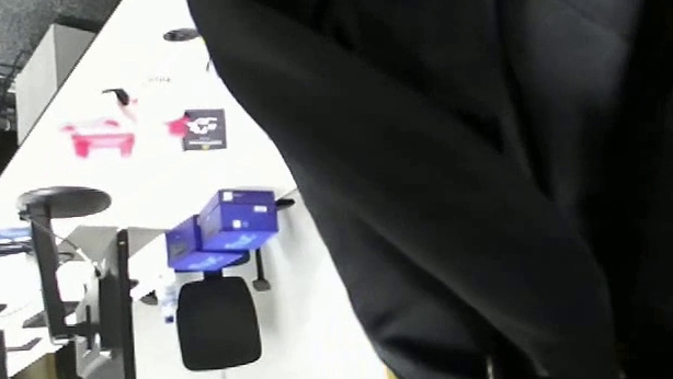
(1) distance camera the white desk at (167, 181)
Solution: 204.1cm.
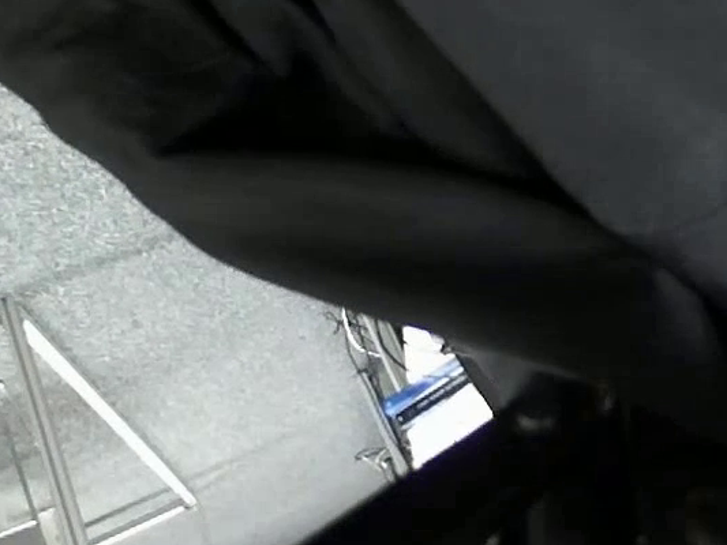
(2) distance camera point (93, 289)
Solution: 283.4cm.
